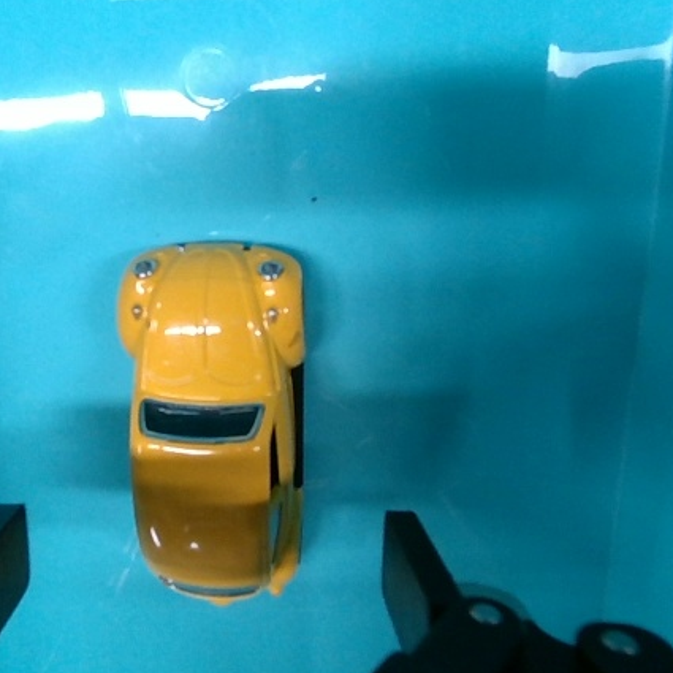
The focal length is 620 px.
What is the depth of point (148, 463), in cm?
14.7
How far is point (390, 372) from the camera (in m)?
0.174
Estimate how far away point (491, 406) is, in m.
0.172
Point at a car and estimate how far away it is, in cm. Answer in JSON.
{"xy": [211, 434], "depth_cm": 14.6}
